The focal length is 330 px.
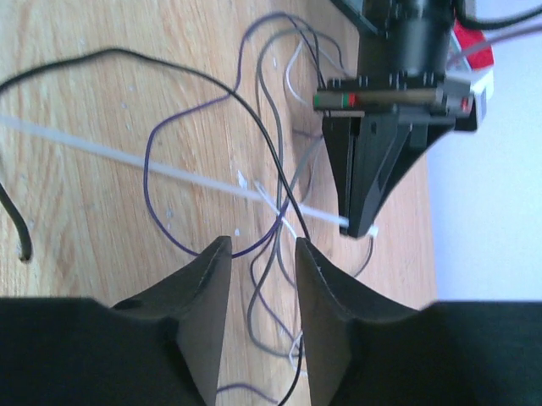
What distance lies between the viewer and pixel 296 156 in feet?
0.93

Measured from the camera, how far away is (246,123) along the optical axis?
0.785 ft

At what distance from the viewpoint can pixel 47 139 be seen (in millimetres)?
144

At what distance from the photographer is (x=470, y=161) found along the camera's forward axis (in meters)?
0.57

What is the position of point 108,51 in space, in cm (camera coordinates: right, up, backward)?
(-8.2, 7.7, -16.5)

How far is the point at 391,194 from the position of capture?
1.467 ft

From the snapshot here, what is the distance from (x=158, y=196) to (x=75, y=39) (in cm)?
8.4

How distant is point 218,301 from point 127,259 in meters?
0.09

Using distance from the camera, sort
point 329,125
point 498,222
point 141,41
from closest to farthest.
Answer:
1. point 141,41
2. point 329,125
3. point 498,222

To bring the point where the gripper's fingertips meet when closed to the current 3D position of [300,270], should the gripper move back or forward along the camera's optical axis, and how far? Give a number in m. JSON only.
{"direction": "back", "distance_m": 0.023}

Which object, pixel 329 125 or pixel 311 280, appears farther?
pixel 329 125

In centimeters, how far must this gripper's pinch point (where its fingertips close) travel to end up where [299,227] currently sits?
13.9

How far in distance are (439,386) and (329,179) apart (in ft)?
0.98

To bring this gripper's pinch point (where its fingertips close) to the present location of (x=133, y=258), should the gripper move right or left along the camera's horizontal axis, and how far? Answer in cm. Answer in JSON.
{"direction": "left", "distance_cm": 6.7}

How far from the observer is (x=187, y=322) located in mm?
64

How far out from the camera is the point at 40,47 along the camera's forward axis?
14.3cm

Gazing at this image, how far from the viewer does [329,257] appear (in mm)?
320

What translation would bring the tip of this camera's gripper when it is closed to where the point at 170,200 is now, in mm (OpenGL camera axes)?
(-53, 21, -41)

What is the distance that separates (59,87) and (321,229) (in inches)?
9.00

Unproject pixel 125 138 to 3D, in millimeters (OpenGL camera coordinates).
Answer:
(-76, 35, -170)

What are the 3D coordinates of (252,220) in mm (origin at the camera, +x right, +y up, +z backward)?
(-15, -11, -242)

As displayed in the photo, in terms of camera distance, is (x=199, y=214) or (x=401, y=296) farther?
(x=401, y=296)

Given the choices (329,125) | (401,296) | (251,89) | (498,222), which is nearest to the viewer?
(329,125)

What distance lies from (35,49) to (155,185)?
79 millimetres

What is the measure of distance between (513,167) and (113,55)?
59.5cm

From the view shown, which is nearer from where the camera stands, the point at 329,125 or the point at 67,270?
the point at 67,270

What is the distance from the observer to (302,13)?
297mm
